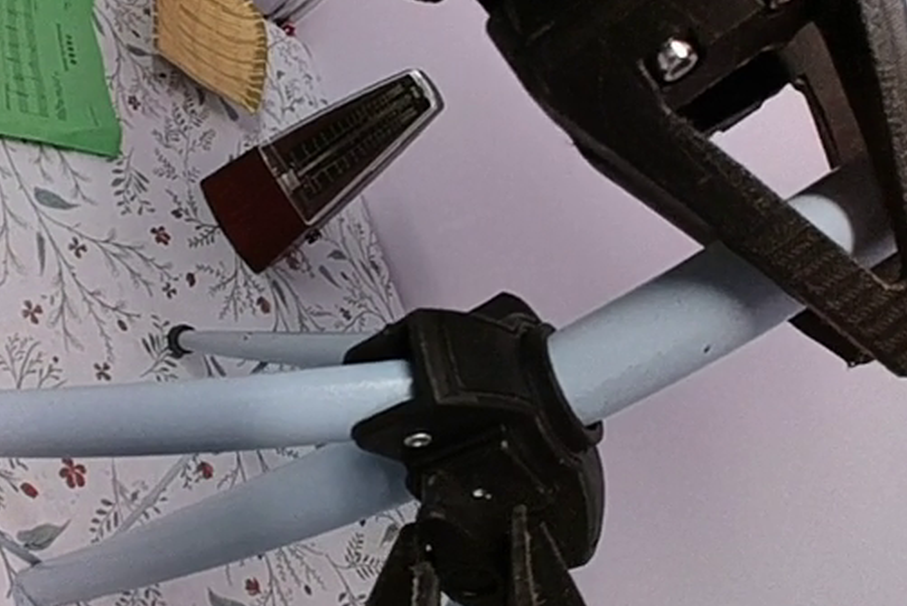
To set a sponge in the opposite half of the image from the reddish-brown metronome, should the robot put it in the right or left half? right
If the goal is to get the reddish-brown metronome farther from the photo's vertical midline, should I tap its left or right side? right
